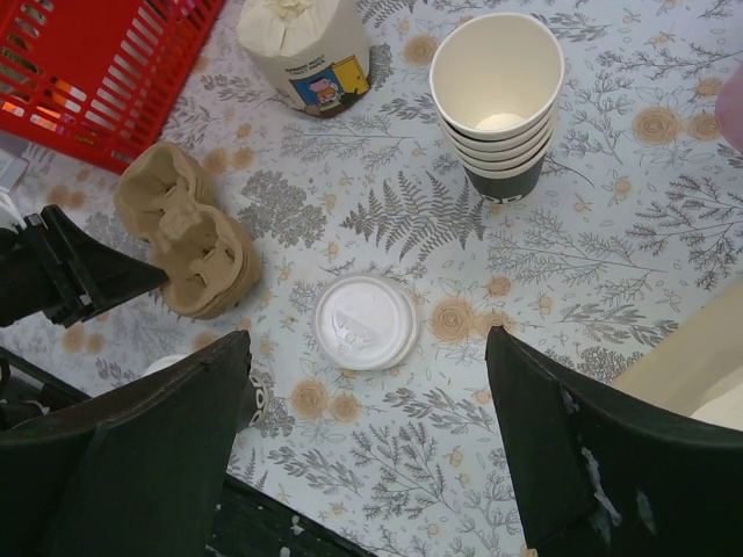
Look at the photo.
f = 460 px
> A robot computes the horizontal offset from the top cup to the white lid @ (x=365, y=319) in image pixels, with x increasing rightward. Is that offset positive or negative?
Negative.
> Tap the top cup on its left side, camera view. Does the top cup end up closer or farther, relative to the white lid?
Farther.
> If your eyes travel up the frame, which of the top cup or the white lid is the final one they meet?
The top cup.
